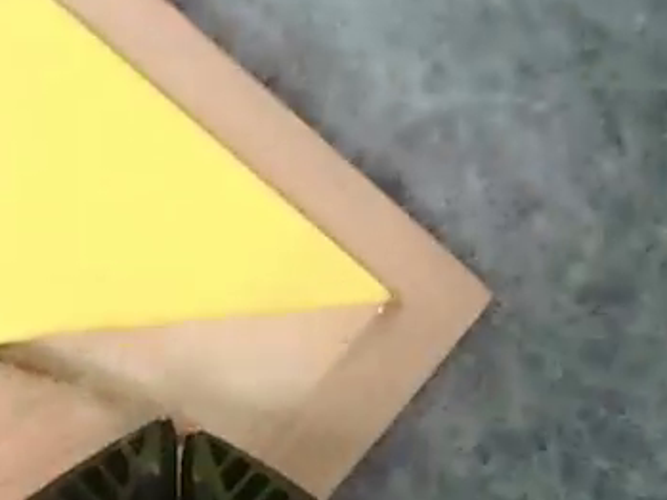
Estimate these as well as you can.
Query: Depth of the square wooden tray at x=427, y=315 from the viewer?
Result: Around 127 mm.
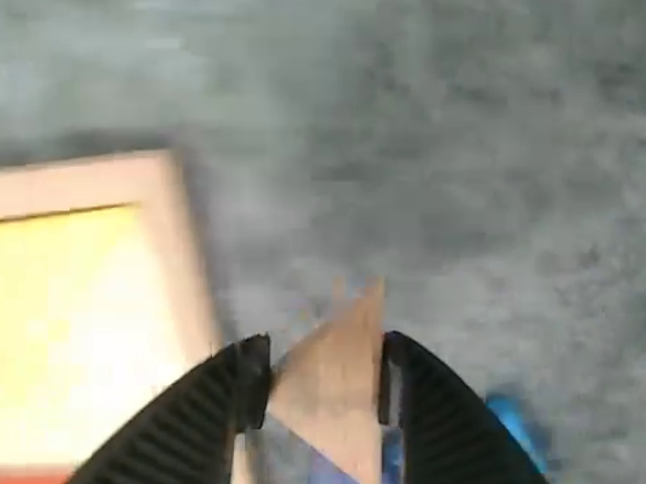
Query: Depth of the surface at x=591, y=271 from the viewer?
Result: Around 142 mm.
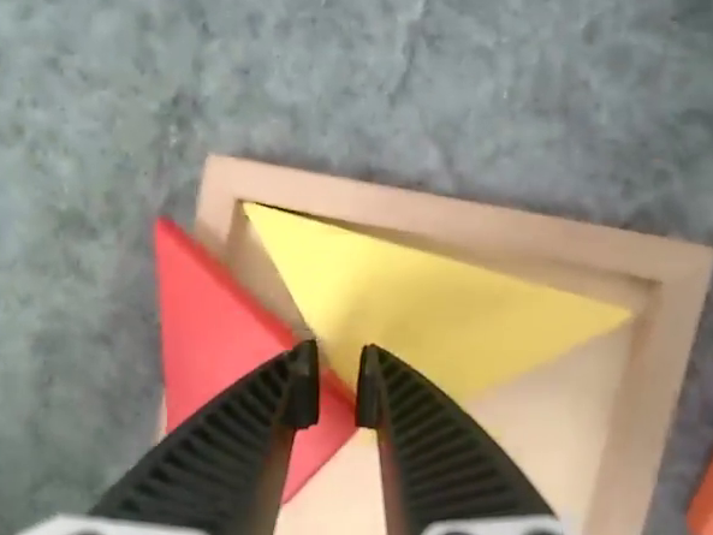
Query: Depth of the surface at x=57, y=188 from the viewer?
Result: Around 150 mm.
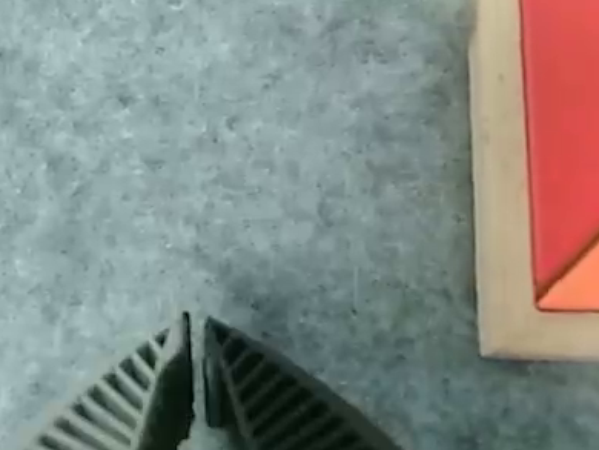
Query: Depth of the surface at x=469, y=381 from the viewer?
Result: Around 147 mm.
